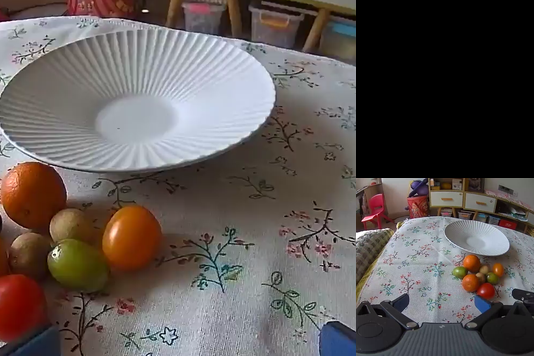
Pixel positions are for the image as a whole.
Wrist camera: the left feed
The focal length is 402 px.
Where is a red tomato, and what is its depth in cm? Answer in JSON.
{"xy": [11, 306], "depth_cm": 17.7}
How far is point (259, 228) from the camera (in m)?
0.25
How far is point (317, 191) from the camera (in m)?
0.28
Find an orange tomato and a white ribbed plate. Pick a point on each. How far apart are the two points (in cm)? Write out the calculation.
Orange tomato: pixel (132, 238), depth: about 21.2 cm
White ribbed plate: pixel (134, 103), depth: about 32.4 cm
Offset in the image plane: about 11.2 cm
Depth offset = 32.4 - 21.2 = 11.2 cm
Total distance = sqrt(offset in the image plane^2 + depth offset^2) = sqrt(11.2^2 + 11.2^2) = 15.8 cm
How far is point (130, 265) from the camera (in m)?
0.21
